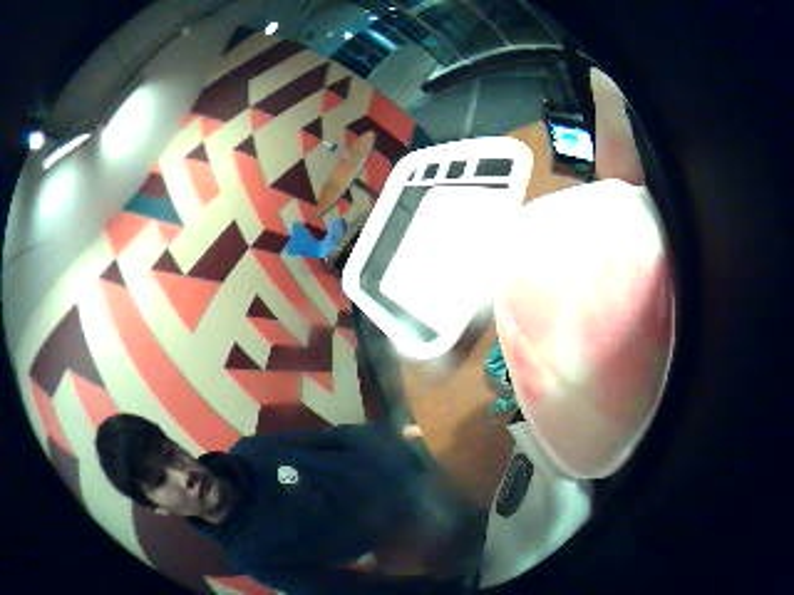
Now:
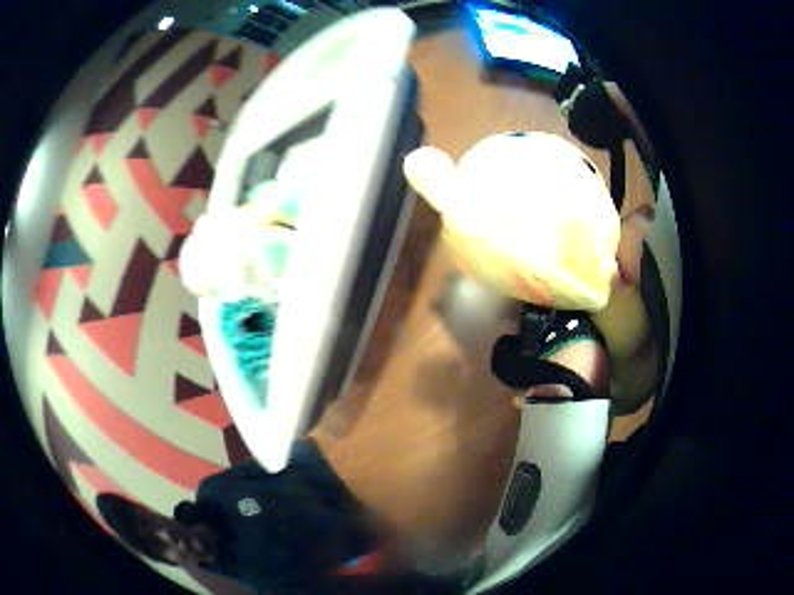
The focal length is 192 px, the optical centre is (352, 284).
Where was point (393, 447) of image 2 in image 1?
[480, 384]
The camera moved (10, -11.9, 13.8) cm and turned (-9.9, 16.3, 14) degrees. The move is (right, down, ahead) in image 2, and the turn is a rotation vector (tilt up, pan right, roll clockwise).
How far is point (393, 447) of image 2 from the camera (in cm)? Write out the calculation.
Match in image 1: (480, 384)
Lens distortion: too large to triangulate
Depth ≈ 17.0 cm
